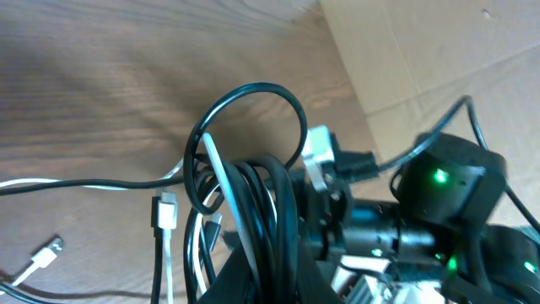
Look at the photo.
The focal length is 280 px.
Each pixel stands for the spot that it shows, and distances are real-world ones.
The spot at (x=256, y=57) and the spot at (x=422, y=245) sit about 47.6 cm from each other.
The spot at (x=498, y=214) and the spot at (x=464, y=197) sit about 67.7 cm from each other.
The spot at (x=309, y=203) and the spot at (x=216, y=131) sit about 26.0 cm from each other.
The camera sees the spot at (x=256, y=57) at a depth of 58.2 cm.
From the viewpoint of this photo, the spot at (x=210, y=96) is 46.9 cm away.
